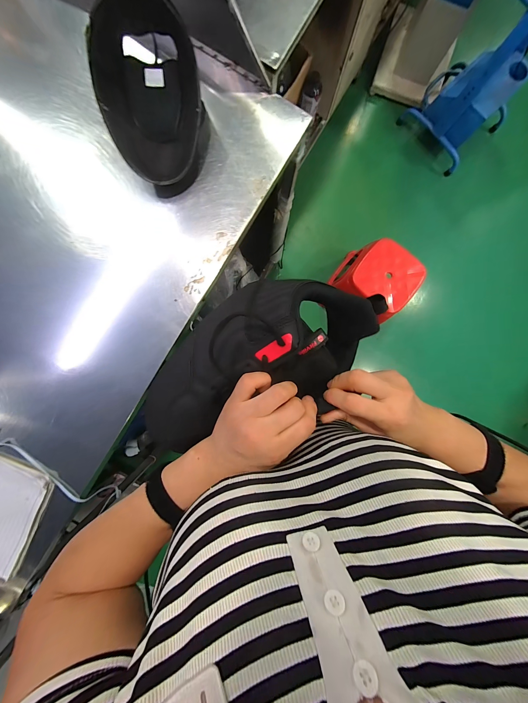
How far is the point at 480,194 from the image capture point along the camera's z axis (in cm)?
167.6

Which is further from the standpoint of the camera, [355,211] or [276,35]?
[355,211]

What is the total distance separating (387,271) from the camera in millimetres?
1068

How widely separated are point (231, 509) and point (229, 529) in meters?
0.013

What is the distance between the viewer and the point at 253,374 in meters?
0.237

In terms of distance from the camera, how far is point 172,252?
1928 mm

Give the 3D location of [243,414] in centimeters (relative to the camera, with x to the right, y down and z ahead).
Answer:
(-1.9, 5.7, 22.7)

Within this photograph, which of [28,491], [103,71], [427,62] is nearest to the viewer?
[103,71]

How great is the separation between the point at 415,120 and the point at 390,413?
1.863 m

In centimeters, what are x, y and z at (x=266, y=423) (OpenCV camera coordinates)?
(0.2, 6.4, 22.3)

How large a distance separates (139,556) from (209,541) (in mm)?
121

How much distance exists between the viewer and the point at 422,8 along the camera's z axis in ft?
3.735

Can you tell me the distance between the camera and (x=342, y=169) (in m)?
1.397

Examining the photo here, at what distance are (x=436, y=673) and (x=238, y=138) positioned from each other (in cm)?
73.2

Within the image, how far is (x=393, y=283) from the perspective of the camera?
107.5cm

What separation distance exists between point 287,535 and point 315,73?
1.582 meters

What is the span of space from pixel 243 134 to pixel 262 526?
669 millimetres

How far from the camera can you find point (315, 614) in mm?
141

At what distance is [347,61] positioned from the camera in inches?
40.80

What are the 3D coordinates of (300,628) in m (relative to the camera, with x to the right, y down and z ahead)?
(0.020, 0.153, 0.139)

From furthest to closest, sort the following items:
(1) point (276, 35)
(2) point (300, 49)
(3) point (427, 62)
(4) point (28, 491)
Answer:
1. (3) point (427, 62)
2. (2) point (300, 49)
3. (1) point (276, 35)
4. (4) point (28, 491)

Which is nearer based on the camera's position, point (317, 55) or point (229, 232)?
point (229, 232)

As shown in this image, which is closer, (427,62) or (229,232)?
(229,232)
